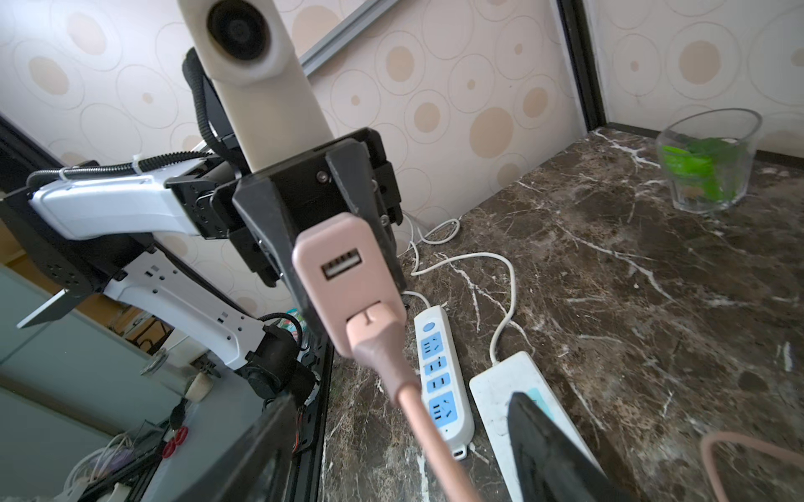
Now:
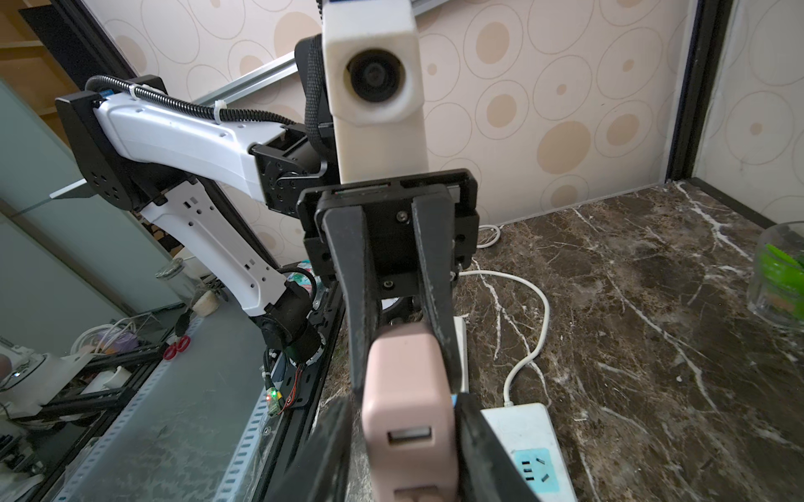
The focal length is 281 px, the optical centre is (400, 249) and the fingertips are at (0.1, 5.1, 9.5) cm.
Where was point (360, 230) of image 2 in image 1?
[271, 193]
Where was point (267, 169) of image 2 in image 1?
[186, 196]
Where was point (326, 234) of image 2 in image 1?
[240, 212]
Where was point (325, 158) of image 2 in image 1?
[238, 168]
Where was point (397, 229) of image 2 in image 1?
[320, 192]
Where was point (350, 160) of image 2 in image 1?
[250, 139]
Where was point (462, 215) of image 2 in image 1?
[377, 166]
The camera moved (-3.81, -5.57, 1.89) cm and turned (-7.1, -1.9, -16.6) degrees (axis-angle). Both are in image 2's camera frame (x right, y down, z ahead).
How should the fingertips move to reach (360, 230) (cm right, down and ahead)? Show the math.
In image 1: (271, 193)
Lens distortion: small
Corrected for the turn = (271, 193) rotated by (7.1, 1.9, 16.6) degrees = (304, 122)
Shift in y = 122 - 230 = -108 px
Pixels from centre = 122 - 249 = -127 px
Depth = (focal length · move down - pixels from centre · move ahead) / shift = (281 · (-5.57) - (-127) · 1.89) / (-108) = (-1565.17 - (-240.03)) / (-108) = -1325.14 / (-108) = 12.3 cm
Right of the camera = (x - centre x) · depth / focal length = (360 - 400) · 12.3 / 281 = -1.8 cm
Down from the camera = (y - centre y) · depth / focal length = (230 - 249) · 12.3 / 281 = -0.8 cm
From the fingertips = (right, down, depth) - fingertips = (-1.8, -0.8, 12.3) - (0.1, 5.1, 9.5) = (-1.9, -5.9, 2.8) cm
Between the fingers? no
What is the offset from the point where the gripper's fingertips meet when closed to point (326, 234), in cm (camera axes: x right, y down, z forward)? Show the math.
In image 1: (240, 212)
Lens distortion: small
Corrected for the turn = (240, 212) rotated by (7.1, 1.9, 16.6) degrees = (269, 133)
Shift in y = 133 - 234 = -101 px
Pixels from centre = 133 - 249 = -116 px
Depth = (focal length · move down - pixels from centre · move ahead) / shift = (281 · (-5.57) - (-116) · 1.89) / (-101) = (-1565.17 - (-219.24)) / (-101) = -1345.93 / (-101) = 13.3 cm
Right of the camera = (x - centre x) · depth / focal length = (326 - 400) · 13.3 / 281 = -3.5 cm
Down from the camera = (y - centre y) · depth / focal length = (234 - 249) · 13.3 / 281 = -0.7 cm
From the fingertips = (right, down, depth) - fingertips = (-3.5, -0.7, 13.3) - (0.1, 5.1, 9.5) = (-3.6, -5.8, 3.8) cm
Between the fingers? no
